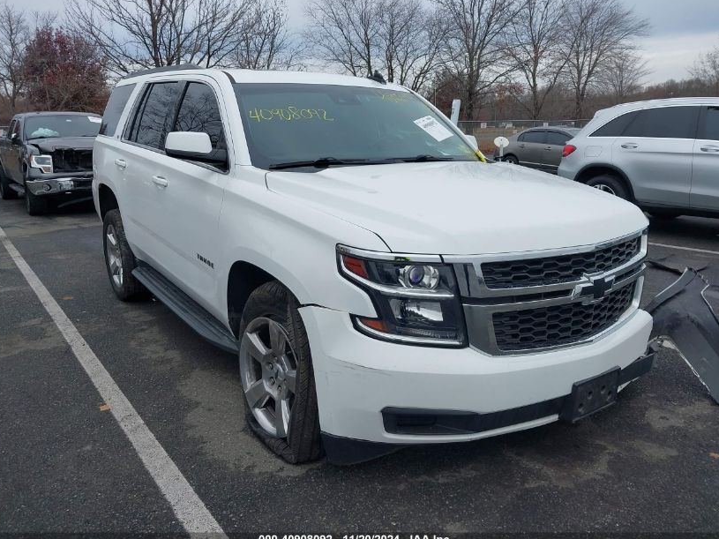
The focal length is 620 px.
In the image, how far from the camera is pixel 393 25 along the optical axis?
38167 mm

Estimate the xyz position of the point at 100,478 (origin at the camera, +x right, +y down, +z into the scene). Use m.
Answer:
(-1.23, 0.99, 2.96)

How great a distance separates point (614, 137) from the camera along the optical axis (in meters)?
8.98

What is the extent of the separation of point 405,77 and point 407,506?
38513mm

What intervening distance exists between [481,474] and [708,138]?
696 centimetres

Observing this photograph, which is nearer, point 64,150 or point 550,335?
point 550,335

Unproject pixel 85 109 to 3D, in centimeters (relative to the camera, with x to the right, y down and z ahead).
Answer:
(-1114, -648, 2537)

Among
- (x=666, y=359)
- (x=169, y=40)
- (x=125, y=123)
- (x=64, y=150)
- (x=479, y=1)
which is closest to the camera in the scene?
(x=666, y=359)

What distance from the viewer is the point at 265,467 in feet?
9.94

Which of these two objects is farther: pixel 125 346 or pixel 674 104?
pixel 674 104

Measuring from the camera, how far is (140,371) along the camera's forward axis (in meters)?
4.23

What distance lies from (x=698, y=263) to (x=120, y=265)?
6163 mm

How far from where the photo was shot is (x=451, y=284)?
8.00ft

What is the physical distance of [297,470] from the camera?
9.77ft

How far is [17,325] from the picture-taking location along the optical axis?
5.23 m

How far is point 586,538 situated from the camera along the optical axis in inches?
98.1

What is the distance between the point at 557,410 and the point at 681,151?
6.84 metres

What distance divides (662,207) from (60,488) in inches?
318

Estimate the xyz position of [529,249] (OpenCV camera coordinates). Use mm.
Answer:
(677, -81, 2484)

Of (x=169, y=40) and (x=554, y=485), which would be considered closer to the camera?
(x=554, y=485)

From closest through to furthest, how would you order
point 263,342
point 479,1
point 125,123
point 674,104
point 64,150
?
point 263,342, point 125,123, point 674,104, point 64,150, point 479,1

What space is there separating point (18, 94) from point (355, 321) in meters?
39.5

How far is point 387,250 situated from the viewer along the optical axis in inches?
95.3
